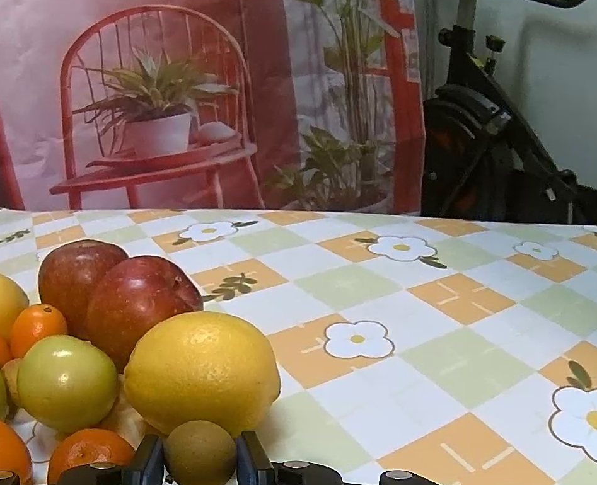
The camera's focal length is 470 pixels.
How far into the scene is pixel (389, 99), counting from the camera?
A) 120.2 cm
B) 210.3 cm
A) 120.2 cm

Is the separation between pixel (359, 34) and the camera under 160 cm?
A) Yes
B) No
A) Yes

Find the real distance, not the image one, between pixel (247, 130) and pixel (191, 226).
A) 113.0 cm
B) 352.7 cm
C) 64.0 cm
D) 199.7 cm
C) 64.0 cm

Is pixel (458, 249) further back in the scene than pixel (247, 130)?
A) No
B) Yes
A) No

What's the distance to pixel (377, 329) from the camera position?
A) 62.9 cm
B) 26.7 cm
C) 96.5 cm
D) 41.0 cm
B) 26.7 cm

Quick one: depth of pixel (191, 226)?
A) 46.0 cm
B) 30.3 cm
A) 46.0 cm

